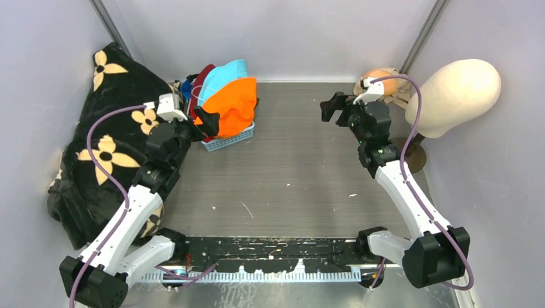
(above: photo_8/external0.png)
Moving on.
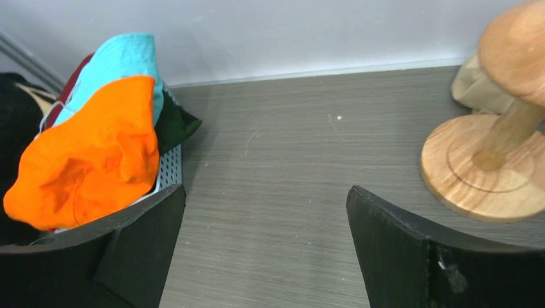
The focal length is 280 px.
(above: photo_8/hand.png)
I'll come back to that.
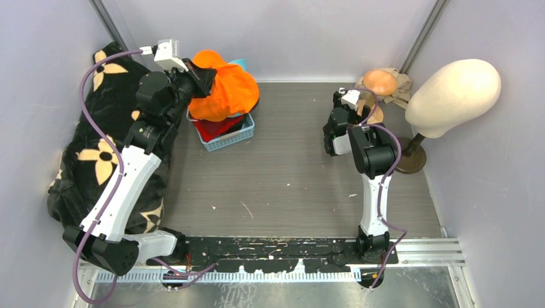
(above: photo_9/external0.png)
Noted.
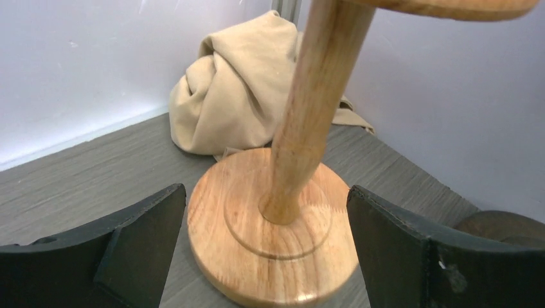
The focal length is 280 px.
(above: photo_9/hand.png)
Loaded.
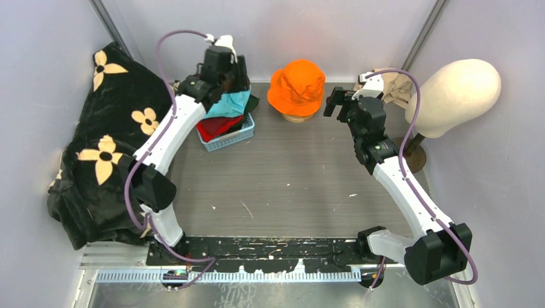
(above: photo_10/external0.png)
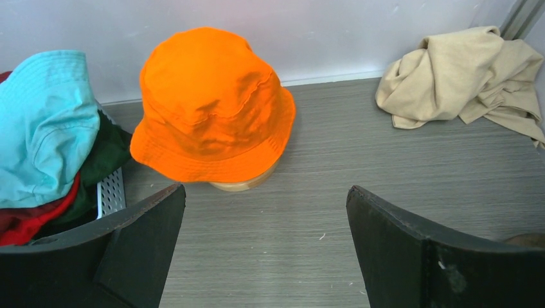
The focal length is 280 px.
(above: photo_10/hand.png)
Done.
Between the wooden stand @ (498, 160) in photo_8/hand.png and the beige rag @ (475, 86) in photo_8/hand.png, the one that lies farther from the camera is the beige rag.
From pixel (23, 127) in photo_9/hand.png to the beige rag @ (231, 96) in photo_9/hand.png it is 21.2 cm.
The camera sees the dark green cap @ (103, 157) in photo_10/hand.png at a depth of 42.5 cm.
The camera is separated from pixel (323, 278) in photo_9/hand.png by 20.5 cm.
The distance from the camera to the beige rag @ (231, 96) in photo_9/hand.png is 28.2 cm.
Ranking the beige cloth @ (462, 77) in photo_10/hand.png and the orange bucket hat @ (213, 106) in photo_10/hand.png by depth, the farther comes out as the beige cloth.
